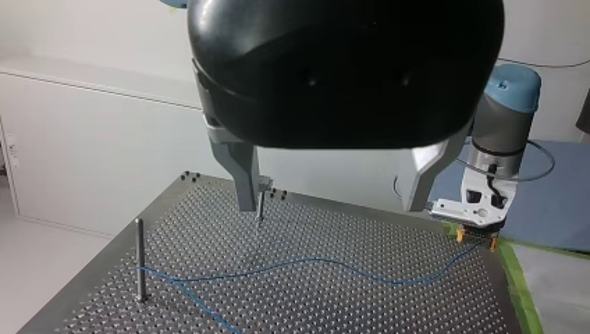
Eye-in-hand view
1. Estimate how far from the lens pixel (274, 153) is.
5.2 ft.
2. What's the length of the vector from pixel (16, 138) to pixel (274, 153)?
3.6 ft.
3. Is pixel (39, 235) nearer than 3 ft to the camera or not? (Y/N)
N.
4. how far pixel (39, 235) from pixel (96, 194)
1.1 ft.
5. What's the depth of pixel (451, 274) in this frame?
2.9 ft.
